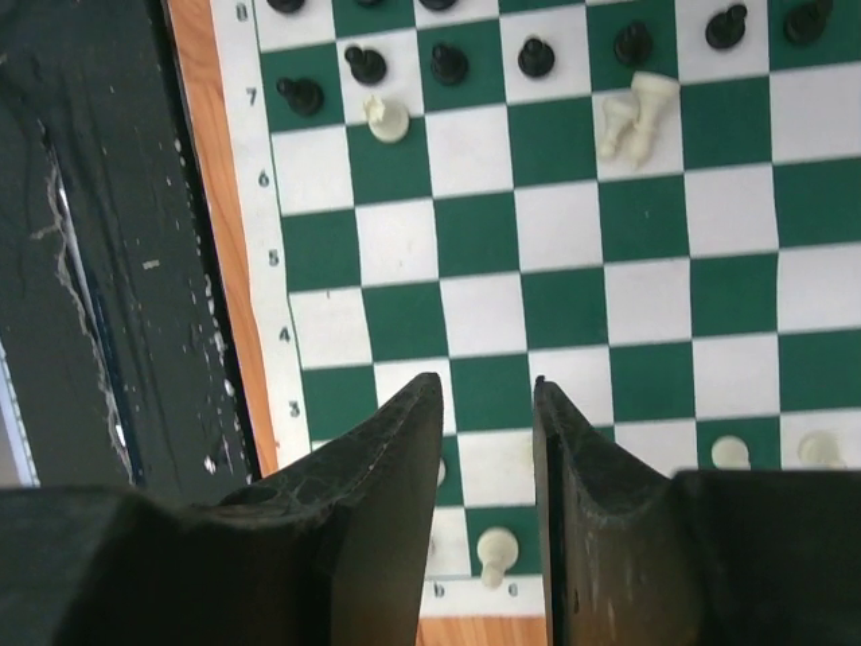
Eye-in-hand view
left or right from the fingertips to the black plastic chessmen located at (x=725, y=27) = right
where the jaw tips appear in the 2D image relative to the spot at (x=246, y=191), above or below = below
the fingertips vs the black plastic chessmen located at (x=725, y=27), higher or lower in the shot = lower
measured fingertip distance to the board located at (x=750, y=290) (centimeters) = 15
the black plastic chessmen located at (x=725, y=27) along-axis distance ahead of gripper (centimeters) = 16
